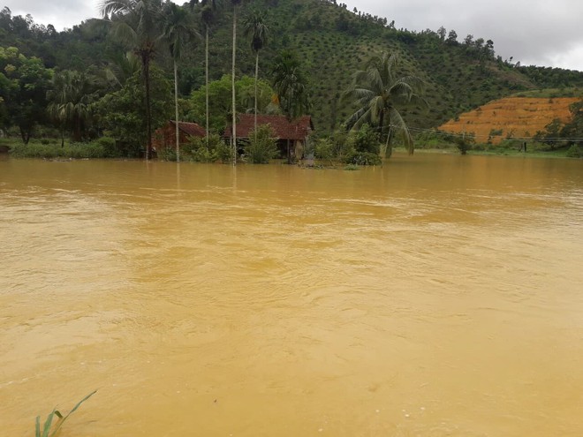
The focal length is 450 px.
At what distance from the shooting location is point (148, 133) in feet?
102

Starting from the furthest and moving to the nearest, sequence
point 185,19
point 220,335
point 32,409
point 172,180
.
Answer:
point 185,19, point 172,180, point 220,335, point 32,409

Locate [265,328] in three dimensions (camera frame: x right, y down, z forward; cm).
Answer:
(-26, 109, 445)

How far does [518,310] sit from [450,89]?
7372 centimetres

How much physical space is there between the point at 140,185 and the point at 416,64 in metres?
67.0

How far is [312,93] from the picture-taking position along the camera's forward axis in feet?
191

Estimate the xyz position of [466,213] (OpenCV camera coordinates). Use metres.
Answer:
(4.60, -0.14, 11.77)

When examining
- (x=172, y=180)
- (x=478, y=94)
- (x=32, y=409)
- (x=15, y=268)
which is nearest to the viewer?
(x=32, y=409)

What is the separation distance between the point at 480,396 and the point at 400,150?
5606 cm

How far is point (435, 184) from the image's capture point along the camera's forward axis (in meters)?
19.6

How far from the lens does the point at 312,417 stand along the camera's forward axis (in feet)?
10.2

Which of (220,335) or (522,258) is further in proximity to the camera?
(522,258)

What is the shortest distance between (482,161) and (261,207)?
114 feet

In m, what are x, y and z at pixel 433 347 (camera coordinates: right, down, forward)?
(1.30, 1.19, 4.13)

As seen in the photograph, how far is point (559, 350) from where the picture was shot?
163 inches

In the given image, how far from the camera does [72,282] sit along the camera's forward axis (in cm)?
566

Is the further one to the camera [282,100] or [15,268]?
[282,100]

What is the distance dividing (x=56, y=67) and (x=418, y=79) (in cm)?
3412

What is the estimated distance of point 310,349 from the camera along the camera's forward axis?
4.06 m

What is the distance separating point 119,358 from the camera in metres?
3.80

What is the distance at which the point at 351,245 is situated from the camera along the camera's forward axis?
7855 millimetres

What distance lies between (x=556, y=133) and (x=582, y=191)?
128ft

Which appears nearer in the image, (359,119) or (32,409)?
(32,409)
